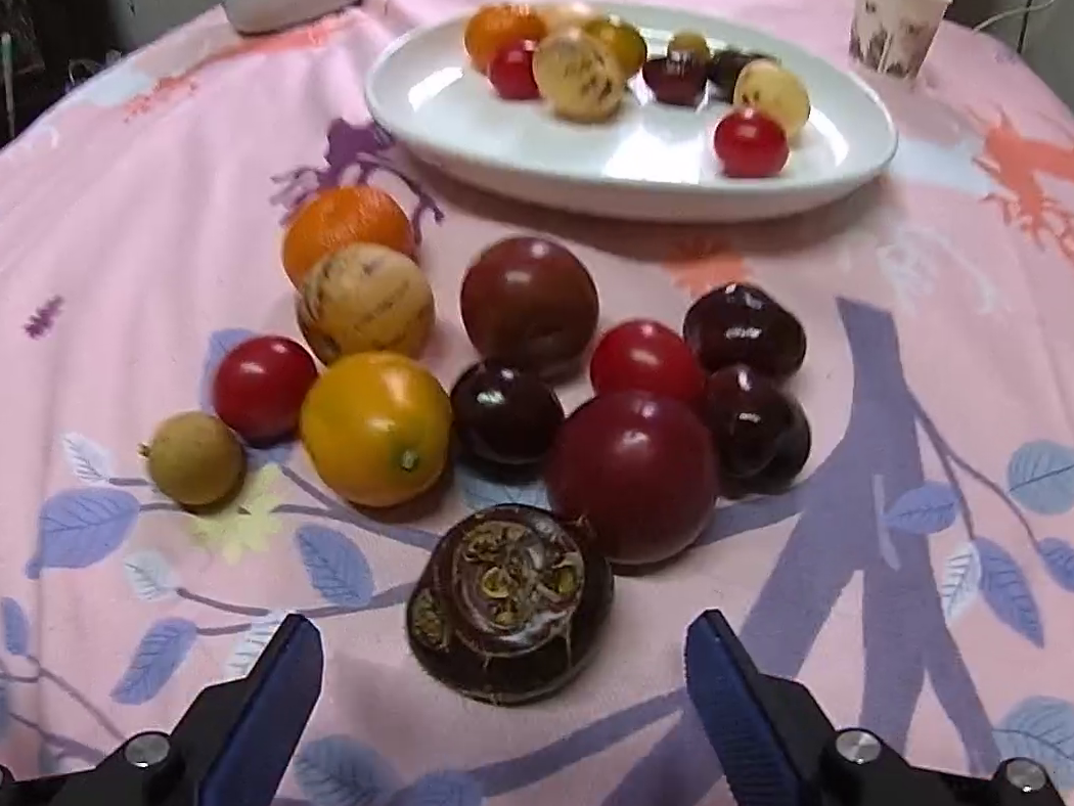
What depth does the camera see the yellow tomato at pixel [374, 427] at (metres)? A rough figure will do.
0.14

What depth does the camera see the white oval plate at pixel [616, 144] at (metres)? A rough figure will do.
0.26

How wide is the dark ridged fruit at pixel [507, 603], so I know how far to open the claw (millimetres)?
38

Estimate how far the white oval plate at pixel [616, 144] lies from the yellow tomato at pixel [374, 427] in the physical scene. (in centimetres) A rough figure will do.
19

